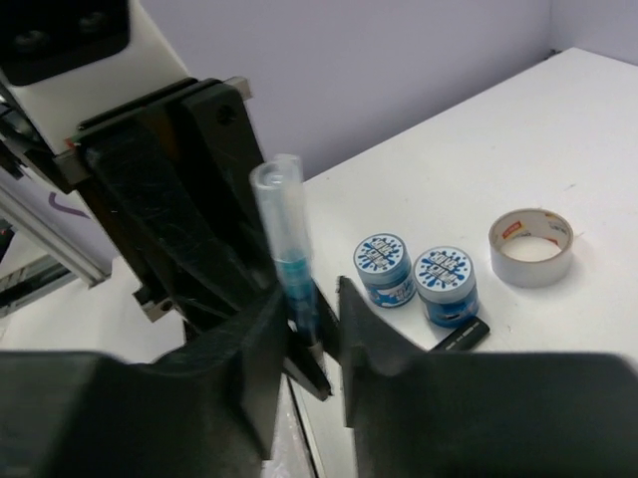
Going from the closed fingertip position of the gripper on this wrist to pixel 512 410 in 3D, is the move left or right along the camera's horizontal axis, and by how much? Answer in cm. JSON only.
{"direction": "right", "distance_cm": 2.1}

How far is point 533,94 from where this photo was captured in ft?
2.24

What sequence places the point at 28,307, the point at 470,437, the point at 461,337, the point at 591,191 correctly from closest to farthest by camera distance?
the point at 470,437, the point at 461,337, the point at 591,191, the point at 28,307

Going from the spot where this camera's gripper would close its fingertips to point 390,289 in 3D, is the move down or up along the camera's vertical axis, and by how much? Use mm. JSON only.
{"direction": "down", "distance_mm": 43}

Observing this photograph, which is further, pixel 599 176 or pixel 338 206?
pixel 338 206

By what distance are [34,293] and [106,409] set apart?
948 millimetres

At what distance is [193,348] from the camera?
0.264 ft

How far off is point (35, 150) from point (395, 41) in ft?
2.03

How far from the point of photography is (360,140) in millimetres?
777

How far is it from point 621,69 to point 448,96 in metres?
0.28

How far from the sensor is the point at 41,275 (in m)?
0.83

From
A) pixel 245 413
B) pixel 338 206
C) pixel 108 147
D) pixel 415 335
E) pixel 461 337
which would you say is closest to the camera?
pixel 245 413

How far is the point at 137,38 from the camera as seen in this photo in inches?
5.55

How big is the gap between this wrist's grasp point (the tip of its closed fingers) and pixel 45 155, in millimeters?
185

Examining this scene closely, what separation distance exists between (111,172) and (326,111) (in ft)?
2.07

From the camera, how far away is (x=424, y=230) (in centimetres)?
55.3

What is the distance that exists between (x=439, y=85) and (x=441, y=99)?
3.0cm

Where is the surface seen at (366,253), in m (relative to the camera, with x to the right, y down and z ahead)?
(0.046, 0.021, 0.467)

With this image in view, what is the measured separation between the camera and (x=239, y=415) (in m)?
0.09

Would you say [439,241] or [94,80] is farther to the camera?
[439,241]

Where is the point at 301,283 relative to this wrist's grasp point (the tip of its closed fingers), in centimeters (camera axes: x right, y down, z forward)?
(-0.3, -0.3, -2.0)

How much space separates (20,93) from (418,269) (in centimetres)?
36.8

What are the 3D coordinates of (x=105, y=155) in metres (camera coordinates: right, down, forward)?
(-0.072, -0.026, 0.126)

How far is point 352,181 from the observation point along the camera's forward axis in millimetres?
685

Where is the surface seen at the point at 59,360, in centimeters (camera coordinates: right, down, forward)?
(-2.4, 1.1, 3.5)

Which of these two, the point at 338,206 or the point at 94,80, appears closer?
the point at 94,80

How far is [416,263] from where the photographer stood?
432 mm
